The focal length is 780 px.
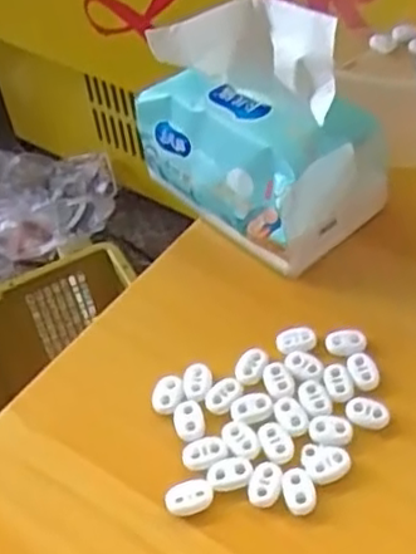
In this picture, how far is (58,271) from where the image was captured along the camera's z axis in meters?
0.904

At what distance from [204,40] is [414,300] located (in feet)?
0.663

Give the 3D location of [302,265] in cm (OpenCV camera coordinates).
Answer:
(5.7, -0.7, 47.4)

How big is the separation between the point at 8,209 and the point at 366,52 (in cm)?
72.7

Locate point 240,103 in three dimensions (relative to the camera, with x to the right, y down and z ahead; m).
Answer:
(0.020, -0.104, 0.466)

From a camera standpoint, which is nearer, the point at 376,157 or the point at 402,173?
the point at 376,157

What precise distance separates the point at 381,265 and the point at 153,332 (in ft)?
0.476

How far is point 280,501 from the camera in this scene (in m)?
0.385

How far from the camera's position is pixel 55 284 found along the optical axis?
35.82 inches

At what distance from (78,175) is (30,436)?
2.877 ft

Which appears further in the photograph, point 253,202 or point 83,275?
point 83,275

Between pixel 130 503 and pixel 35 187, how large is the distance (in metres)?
0.921

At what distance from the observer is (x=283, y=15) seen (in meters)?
0.432

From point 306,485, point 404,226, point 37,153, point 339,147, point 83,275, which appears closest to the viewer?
point 306,485

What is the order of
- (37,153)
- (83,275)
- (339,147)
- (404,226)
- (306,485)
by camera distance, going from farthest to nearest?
(37,153)
(83,275)
(404,226)
(339,147)
(306,485)

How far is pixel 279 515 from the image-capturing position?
0.382 metres

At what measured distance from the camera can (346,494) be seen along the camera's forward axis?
0.385 metres

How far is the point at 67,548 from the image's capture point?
39.2 cm

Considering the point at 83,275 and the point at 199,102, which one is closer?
the point at 199,102

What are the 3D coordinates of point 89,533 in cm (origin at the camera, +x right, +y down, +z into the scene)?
(-5.7, 12.4, 39.4)

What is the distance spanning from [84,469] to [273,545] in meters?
0.105

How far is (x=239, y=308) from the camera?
468 mm

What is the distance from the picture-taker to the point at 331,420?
406 millimetres
